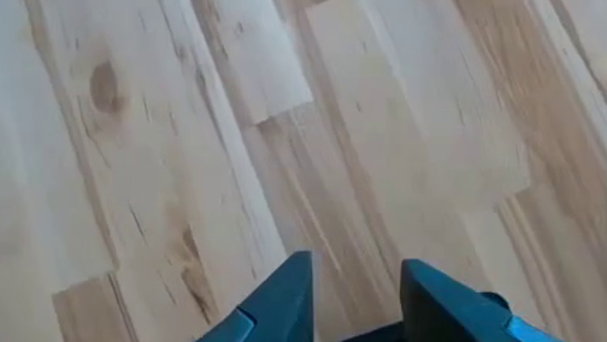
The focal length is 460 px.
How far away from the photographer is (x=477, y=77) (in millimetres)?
235

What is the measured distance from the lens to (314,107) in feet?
0.817

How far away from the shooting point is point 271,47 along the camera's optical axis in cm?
26.0

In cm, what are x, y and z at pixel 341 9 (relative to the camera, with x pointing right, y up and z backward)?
(2.1, 8.9, -25.7)

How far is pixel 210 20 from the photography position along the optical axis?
271mm

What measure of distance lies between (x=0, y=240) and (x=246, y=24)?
7.39 inches

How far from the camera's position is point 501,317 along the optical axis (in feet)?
0.238

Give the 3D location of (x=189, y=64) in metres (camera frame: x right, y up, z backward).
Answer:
(-0.064, 0.060, -0.268)

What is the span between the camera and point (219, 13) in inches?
10.65

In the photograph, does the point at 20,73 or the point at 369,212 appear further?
the point at 20,73

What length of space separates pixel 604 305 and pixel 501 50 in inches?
5.30

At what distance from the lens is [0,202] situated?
0.274 metres

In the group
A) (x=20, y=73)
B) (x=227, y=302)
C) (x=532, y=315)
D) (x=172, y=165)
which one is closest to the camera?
(x=532, y=315)

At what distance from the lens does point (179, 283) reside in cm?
24.4

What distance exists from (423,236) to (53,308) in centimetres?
20.5

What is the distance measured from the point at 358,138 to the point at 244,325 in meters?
0.181

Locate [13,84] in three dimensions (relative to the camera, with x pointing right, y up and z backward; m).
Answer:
(-0.175, 0.052, -0.288)

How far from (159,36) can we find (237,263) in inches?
5.51

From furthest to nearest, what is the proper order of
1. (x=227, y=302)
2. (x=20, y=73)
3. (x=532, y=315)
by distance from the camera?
1. (x=20, y=73)
2. (x=227, y=302)
3. (x=532, y=315)

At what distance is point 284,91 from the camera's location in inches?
9.99

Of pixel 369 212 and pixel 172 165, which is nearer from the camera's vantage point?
pixel 369 212

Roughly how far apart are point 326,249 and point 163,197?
95 mm

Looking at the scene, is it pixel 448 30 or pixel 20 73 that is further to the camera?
pixel 20 73
